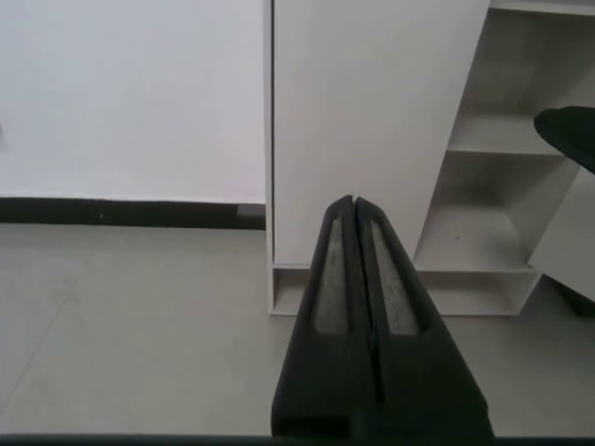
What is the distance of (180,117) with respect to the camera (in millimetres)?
633

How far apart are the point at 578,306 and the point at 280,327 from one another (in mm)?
508

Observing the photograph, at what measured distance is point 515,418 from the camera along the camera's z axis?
52.3 centimetres

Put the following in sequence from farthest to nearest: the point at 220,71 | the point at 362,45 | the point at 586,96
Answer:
the point at 220,71 → the point at 586,96 → the point at 362,45

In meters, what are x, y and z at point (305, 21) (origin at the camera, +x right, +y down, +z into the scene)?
(0.007, -0.180, 0.362)

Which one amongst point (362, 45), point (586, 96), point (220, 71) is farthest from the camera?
point (220, 71)

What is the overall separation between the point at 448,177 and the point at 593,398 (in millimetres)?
394

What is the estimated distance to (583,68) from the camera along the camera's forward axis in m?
0.471

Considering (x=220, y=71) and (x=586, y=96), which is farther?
(x=220, y=71)

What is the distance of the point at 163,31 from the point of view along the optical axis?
566mm

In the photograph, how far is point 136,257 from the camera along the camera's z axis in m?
0.692

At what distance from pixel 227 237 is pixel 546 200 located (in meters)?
0.507

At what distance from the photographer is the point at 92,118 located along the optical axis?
63.4 centimetres

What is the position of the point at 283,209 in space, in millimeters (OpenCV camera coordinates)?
(-17, -16, 487)

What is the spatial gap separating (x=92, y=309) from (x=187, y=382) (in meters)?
0.197

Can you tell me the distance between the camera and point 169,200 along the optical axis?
2.347ft

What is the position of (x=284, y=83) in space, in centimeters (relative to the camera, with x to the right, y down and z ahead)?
(-1.2, -13.5, 39.4)

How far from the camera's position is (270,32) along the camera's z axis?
366 millimetres

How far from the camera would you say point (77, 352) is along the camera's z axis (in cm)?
56.1

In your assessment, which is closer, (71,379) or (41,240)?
(71,379)

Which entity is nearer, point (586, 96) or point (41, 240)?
point (586, 96)

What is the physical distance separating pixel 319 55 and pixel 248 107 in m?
0.264

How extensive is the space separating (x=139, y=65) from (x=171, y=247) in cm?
29.3
